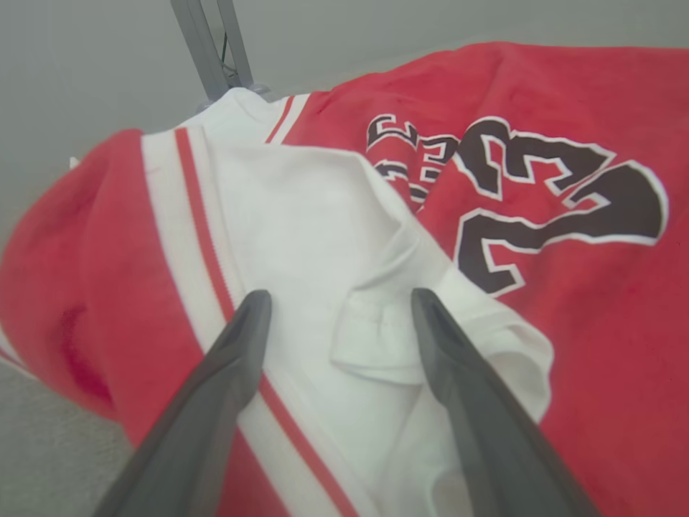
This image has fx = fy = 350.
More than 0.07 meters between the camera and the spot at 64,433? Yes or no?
Yes.

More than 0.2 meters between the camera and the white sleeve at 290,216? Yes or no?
No.

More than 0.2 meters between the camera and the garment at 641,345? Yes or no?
No.

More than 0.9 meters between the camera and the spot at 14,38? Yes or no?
No.

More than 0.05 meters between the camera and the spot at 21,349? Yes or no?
Yes.

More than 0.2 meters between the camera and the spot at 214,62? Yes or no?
Yes.

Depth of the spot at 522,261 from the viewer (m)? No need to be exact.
0.14 meters.

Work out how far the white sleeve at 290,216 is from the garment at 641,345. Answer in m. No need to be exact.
0.12 meters.

